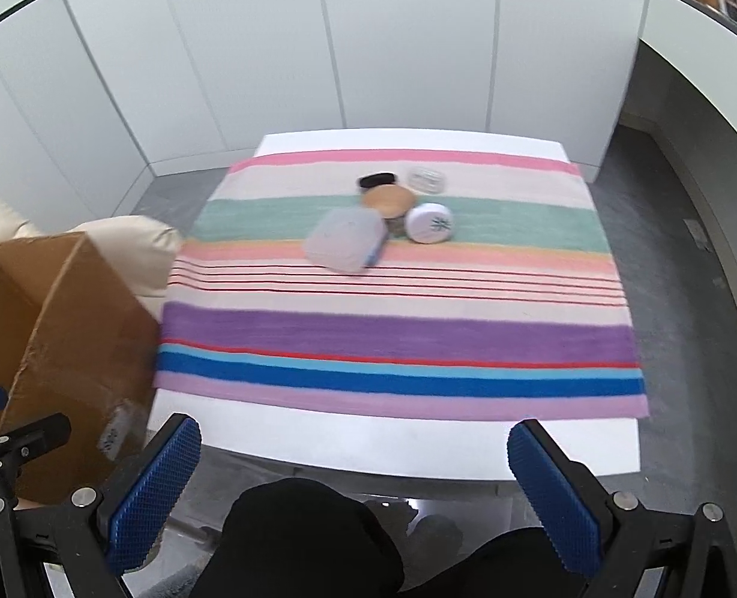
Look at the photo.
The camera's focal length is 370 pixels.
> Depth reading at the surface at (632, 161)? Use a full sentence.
The surface at (632, 161) has a depth from the camera of 48.0 inches.
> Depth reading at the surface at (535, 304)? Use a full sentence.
The surface at (535, 304) has a depth from the camera of 15.7 inches.
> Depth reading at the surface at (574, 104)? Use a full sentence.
The surface at (574, 104) has a depth from the camera of 35.8 inches.
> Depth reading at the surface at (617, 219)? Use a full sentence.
The surface at (617, 219) has a depth from the camera of 41.1 inches.
